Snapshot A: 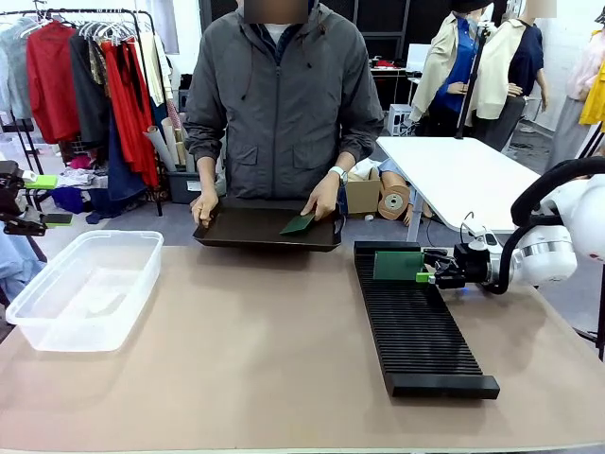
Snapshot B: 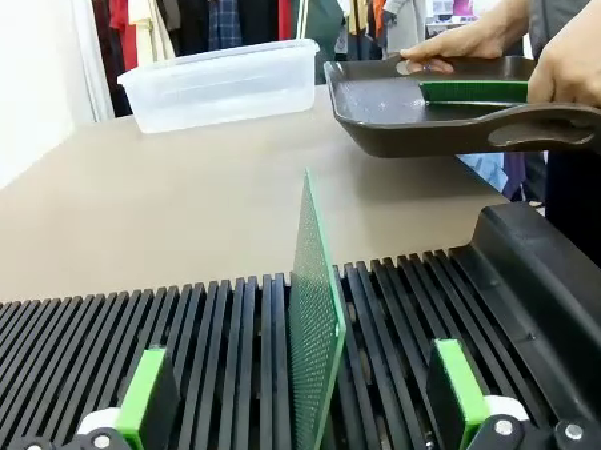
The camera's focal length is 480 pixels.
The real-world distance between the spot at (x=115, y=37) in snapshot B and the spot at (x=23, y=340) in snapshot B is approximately 209.3 centimeters.
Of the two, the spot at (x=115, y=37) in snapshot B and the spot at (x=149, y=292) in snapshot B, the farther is the spot at (x=115, y=37) in snapshot B.
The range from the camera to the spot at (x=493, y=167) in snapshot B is 187.8 centimeters.
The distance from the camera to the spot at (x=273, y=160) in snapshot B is 53.5 centimeters.
